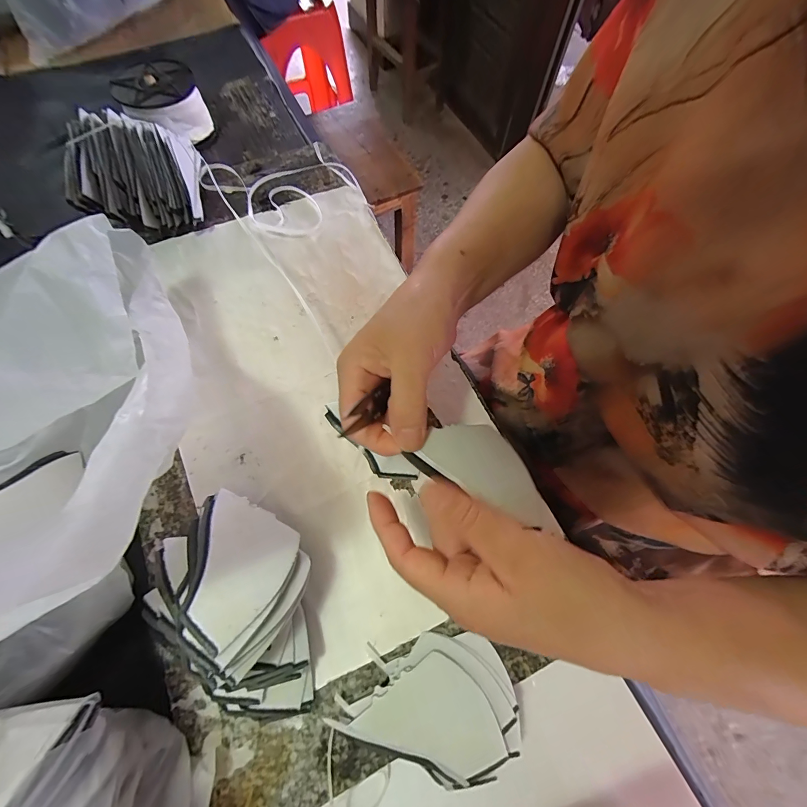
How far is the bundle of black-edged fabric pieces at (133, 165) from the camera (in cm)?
37.5
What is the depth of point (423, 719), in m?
0.224
